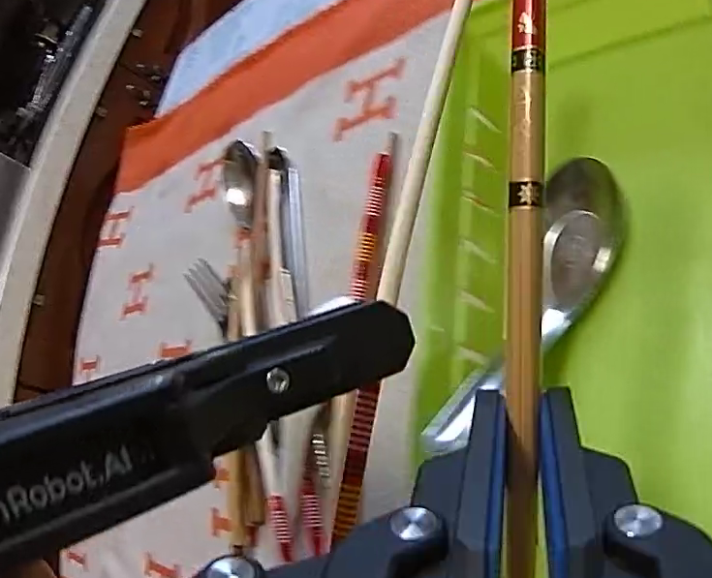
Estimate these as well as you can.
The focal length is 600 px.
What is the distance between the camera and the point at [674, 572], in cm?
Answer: 6.1
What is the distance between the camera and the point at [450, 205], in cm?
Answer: 20.3
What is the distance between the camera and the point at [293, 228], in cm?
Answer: 33.1
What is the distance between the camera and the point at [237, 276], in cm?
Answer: 33.9
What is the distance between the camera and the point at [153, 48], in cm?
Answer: 70.3
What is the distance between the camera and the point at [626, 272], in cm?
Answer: 18.4
